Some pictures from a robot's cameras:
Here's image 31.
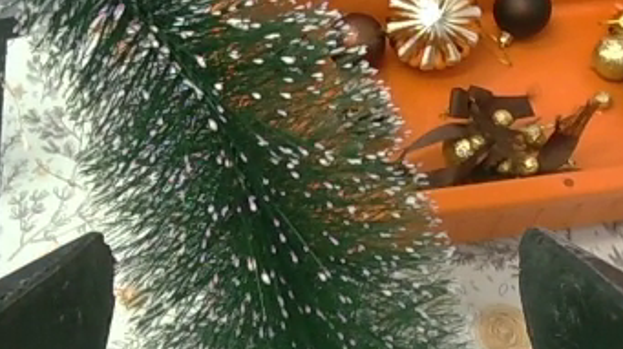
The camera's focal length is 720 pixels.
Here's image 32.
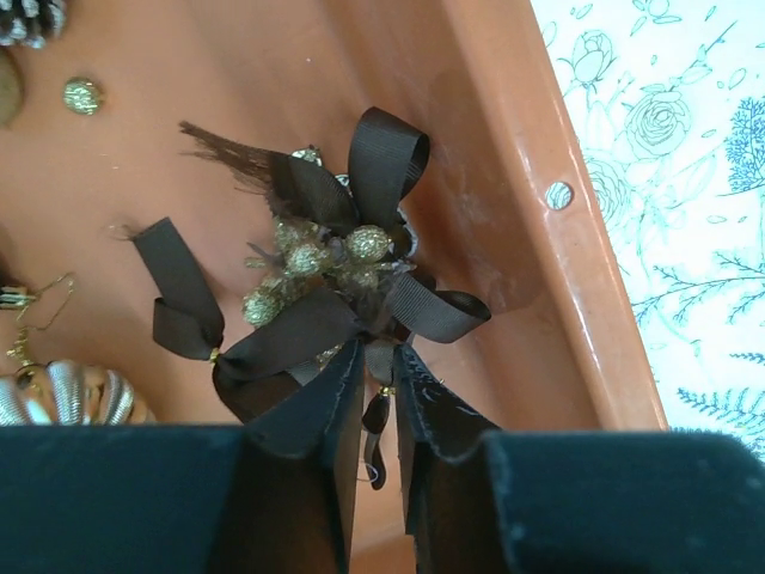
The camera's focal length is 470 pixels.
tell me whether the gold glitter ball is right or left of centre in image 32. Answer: Left.
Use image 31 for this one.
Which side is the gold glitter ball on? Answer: Right.
